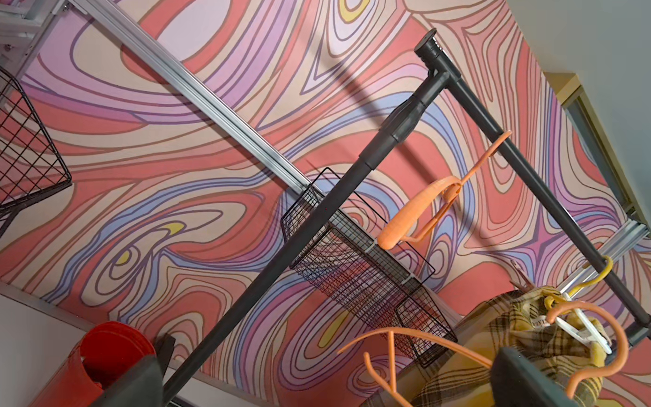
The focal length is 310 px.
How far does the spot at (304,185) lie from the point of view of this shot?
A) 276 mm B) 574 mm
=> B
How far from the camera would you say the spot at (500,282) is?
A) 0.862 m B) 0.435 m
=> A
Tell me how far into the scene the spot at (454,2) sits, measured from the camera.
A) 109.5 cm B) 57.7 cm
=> B
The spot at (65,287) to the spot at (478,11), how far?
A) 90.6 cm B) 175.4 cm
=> A
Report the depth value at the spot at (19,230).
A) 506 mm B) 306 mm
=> A
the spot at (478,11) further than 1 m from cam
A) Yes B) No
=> B
